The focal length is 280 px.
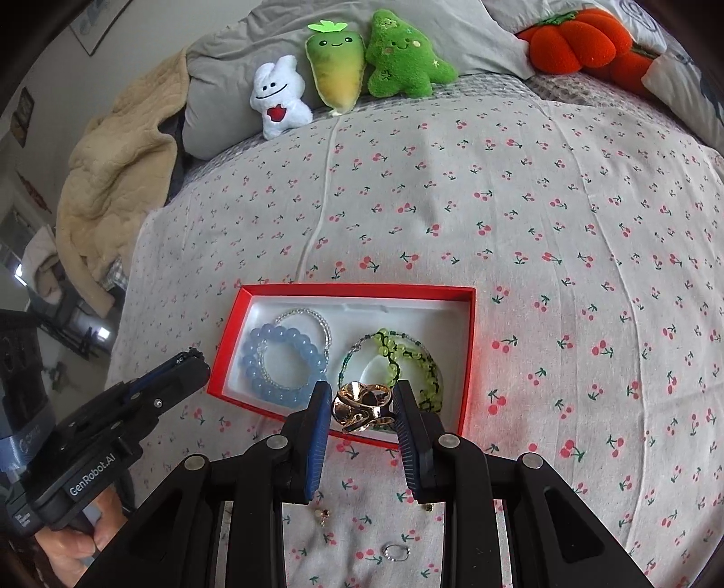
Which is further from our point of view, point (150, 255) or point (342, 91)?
point (150, 255)

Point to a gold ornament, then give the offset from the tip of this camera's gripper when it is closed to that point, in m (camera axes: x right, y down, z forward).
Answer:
(362, 405), offset (-0.002, 0.002, -0.011)

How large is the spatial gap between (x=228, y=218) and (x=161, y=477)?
35.9cm

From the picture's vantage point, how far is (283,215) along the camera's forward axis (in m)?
0.322

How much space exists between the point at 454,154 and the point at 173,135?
2.568 ft

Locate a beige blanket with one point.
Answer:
[122,181]

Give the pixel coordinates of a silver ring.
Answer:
(397, 552)

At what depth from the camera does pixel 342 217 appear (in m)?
0.285

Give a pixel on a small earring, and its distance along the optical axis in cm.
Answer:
(324, 516), 16.3 cm

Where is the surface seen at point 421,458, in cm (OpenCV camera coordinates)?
(1.7, 4.1, 7.3)

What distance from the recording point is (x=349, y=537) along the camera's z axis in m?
0.149

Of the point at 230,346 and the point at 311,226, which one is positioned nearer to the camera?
the point at 230,346

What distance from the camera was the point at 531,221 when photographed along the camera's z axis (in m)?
0.209

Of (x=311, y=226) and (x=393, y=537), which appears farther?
(x=311, y=226)

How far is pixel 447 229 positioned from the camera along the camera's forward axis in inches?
9.08

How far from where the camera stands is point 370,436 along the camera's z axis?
0.138 m

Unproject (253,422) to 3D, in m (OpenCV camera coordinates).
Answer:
(-0.095, 0.090, 0.216)

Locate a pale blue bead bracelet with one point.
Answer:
(290,358)

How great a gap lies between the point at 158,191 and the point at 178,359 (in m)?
0.710

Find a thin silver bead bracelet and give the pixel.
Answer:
[312,315]

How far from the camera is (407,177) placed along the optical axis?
0.262m

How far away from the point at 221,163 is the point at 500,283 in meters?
0.673

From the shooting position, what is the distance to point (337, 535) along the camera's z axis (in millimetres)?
152
